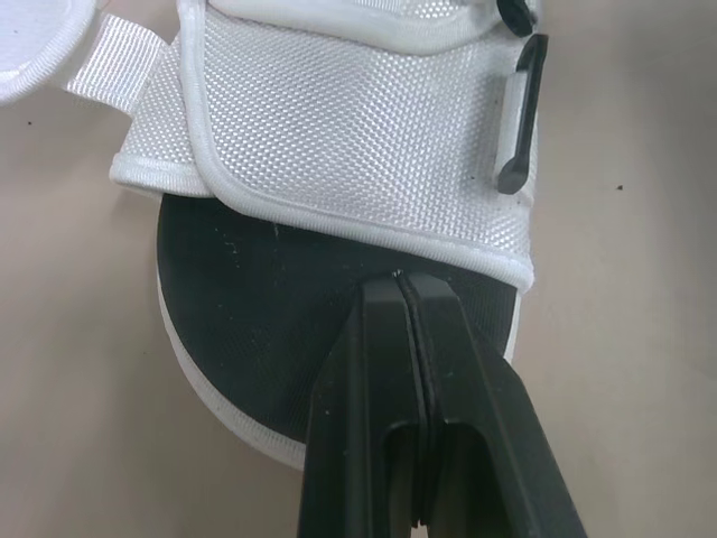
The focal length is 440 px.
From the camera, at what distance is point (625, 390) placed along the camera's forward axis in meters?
0.11

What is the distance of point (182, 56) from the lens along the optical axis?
0.12 metres

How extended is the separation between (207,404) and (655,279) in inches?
4.92

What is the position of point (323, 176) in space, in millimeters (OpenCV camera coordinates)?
(-9, -22, 103)

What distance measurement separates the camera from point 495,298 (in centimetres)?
10.0

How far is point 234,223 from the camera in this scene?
107 mm

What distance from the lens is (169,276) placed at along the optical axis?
106 mm

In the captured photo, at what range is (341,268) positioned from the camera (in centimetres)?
10.0

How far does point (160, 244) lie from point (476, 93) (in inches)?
3.46

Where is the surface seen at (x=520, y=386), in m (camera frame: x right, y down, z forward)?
(0.023, 0.017, 0.063)

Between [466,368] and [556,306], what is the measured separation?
0.239 feet

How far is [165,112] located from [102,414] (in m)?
0.08

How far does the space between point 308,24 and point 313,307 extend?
7.4 centimetres

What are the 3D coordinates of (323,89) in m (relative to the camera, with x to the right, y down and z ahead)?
(-0.009, -0.045, 0.110)

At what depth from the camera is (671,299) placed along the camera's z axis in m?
0.12

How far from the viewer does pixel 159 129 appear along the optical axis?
114 mm

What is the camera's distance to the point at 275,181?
0.10 meters
